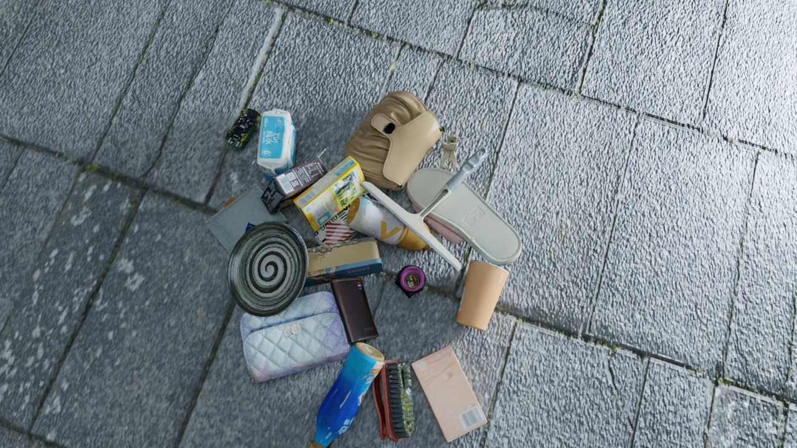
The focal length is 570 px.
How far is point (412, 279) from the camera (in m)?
1.099
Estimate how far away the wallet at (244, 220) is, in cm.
114.1
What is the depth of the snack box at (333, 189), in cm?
109.7
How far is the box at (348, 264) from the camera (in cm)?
109.8
